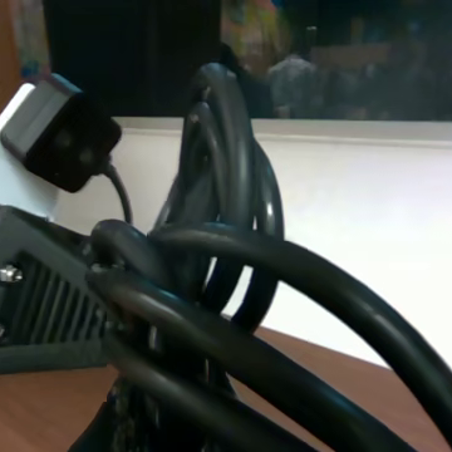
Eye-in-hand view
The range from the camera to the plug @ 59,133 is 18.3 cm.
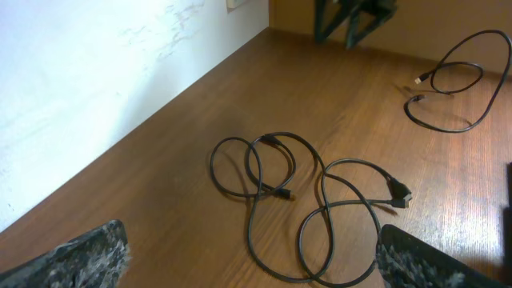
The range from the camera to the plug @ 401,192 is 45.7 cm.
